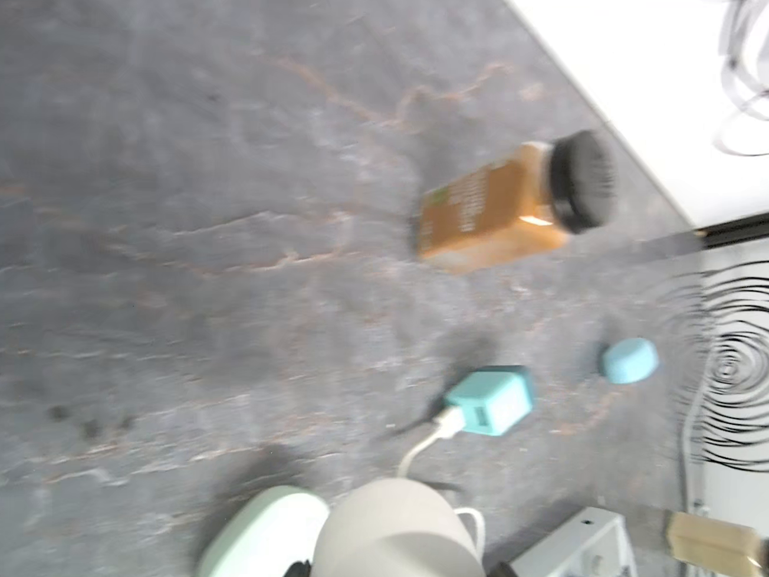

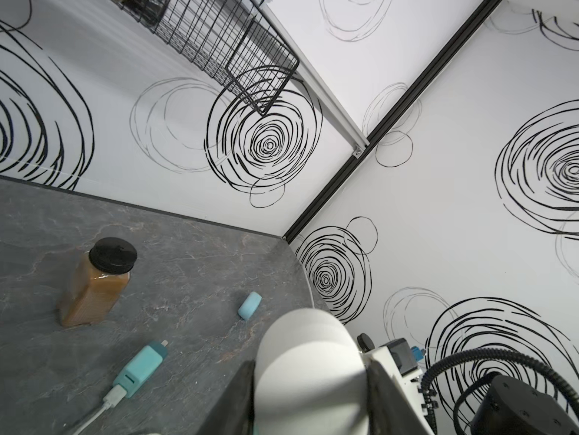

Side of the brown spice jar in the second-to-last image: right.
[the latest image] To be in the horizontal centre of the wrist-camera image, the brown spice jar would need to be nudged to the right.
